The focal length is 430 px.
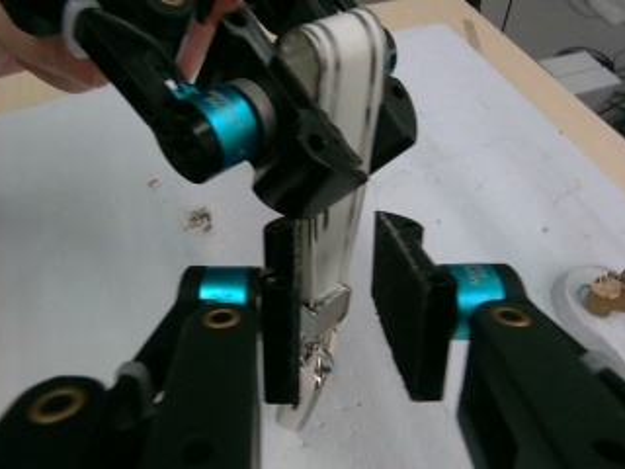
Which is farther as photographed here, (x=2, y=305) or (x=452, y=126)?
(x=452, y=126)

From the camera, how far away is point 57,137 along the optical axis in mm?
342

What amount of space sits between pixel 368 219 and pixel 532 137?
188 millimetres

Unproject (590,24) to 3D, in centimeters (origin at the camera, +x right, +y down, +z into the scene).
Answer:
(104.1, -78.8, 162.5)

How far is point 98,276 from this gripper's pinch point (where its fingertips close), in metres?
0.221

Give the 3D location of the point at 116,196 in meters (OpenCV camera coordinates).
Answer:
(-0.149, -0.029, 0.314)

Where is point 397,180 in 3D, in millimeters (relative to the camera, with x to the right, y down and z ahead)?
(68, -44, 348)

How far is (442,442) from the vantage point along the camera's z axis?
240 mm

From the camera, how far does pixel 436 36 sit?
47.5cm

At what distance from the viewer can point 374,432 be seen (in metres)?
0.240

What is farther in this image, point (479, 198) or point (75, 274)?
point (479, 198)

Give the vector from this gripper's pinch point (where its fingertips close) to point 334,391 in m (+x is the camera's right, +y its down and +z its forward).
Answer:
(0.009, 0.086, 0.137)

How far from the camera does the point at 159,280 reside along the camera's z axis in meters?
0.279

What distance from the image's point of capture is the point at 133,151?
0.341 meters

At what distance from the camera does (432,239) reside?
31.9 cm

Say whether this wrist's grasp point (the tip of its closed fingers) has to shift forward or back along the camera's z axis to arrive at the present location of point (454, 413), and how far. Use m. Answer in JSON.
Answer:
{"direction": "forward", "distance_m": 0.136}

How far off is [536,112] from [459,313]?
407mm

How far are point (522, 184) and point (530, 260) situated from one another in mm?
76

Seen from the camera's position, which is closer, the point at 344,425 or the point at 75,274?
the point at 344,425

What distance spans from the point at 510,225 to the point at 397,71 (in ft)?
0.652

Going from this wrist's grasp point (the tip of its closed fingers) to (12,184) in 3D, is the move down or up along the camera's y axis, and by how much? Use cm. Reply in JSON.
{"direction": "up", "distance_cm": 4.4}

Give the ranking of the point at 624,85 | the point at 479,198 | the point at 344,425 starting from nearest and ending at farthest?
the point at 344,425 → the point at 479,198 → the point at 624,85

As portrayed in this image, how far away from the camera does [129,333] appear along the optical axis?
10.12 inches

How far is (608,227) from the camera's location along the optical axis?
13.41 inches

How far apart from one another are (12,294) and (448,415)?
0.919ft

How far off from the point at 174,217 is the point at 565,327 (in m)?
0.280

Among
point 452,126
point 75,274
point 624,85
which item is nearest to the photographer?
point 75,274
